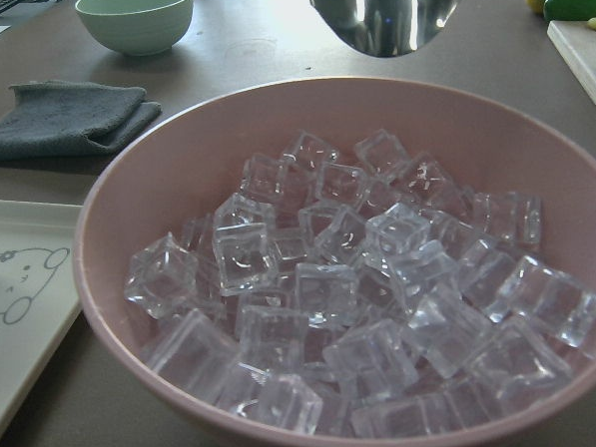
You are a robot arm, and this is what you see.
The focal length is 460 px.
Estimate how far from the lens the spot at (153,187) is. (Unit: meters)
0.228 m
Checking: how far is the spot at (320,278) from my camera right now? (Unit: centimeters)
19.8 cm
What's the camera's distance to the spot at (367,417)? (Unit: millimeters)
150 mm
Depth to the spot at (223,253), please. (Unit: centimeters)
22.2 cm
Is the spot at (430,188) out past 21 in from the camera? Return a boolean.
false
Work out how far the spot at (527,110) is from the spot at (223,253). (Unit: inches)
13.0 in
